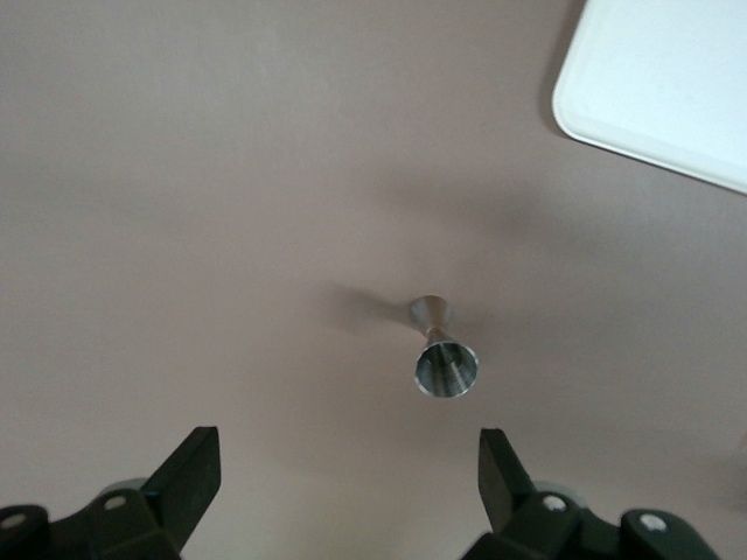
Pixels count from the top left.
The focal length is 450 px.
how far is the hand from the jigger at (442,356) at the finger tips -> Approximately 8.6 inches
